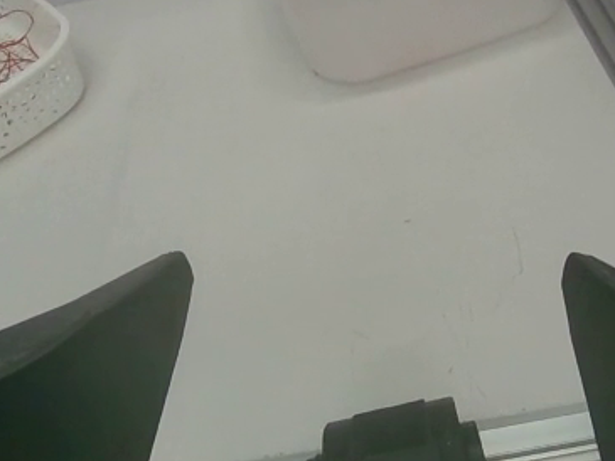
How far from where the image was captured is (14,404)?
0.085 meters

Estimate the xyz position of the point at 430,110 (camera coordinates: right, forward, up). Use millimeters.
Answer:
(123, 643, 121)

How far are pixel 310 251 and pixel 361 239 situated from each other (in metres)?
0.045

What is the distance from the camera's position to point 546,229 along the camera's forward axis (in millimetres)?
524

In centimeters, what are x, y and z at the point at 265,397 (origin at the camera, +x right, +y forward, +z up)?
(-3.0, 50.1, -12.3)

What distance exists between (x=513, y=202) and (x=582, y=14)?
0.994 ft

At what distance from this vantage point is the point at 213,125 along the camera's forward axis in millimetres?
714

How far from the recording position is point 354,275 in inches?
21.53

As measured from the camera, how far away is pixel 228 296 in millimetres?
567

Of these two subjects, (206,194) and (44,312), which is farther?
(206,194)

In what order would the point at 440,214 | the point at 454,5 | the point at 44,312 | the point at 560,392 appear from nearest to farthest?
the point at 44,312 < the point at 560,392 < the point at 440,214 < the point at 454,5

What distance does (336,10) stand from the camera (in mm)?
604

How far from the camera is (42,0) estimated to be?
79.9cm

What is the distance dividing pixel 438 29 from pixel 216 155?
0.261 metres

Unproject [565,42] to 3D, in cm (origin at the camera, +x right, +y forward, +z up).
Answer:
(27.1, 65.5, 19.7)

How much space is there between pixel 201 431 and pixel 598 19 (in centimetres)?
58.4

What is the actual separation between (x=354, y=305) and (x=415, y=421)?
222 mm

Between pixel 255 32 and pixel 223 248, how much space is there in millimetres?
330

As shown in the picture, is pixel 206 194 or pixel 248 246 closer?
pixel 248 246

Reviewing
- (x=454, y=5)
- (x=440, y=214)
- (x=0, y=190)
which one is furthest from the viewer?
(x=0, y=190)

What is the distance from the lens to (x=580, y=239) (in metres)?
0.511

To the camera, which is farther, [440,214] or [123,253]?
[123,253]

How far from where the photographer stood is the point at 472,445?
313 mm
